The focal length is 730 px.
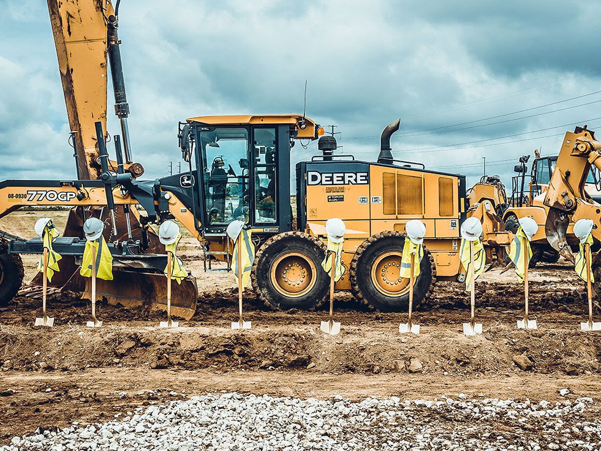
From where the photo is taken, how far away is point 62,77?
46.7 ft

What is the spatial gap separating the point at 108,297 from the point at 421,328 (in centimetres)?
633

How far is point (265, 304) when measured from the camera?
560 inches

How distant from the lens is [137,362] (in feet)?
34.0

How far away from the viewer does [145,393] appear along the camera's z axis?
8574 mm

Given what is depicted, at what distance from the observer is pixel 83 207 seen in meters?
14.6

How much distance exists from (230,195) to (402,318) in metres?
4.09

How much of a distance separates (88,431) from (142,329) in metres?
4.34

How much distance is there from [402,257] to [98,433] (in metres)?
6.98

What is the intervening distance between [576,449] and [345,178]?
29.0ft

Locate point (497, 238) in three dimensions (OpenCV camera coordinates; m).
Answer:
(4.86, 0.32, 18.00)

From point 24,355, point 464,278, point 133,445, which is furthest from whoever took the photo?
point 464,278

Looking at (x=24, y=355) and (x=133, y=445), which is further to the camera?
(x=24, y=355)

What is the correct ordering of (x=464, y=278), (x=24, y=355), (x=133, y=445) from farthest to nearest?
(x=464, y=278), (x=24, y=355), (x=133, y=445)

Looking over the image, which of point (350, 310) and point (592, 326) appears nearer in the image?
point (592, 326)

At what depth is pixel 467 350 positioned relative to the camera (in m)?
10.4

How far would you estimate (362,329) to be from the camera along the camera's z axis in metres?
11.4

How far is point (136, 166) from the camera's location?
14.1 meters

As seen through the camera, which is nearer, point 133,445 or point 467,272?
point 133,445

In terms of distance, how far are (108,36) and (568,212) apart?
37.9 ft

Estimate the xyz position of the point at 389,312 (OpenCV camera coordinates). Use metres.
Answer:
(1.71, 1.65, 14.08)

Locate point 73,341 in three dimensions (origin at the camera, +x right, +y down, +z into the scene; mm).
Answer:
(-3330, 1699, 10825)

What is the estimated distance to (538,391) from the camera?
889 cm
